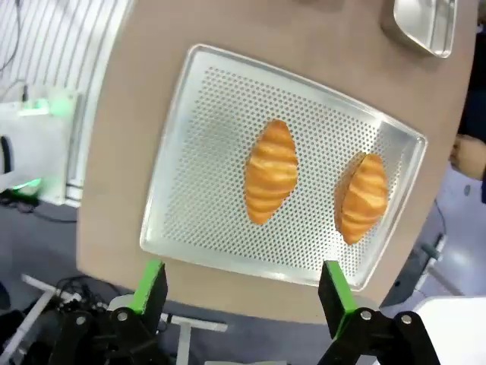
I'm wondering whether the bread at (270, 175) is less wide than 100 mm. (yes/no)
Yes.
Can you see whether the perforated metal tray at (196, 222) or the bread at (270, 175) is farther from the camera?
The perforated metal tray.
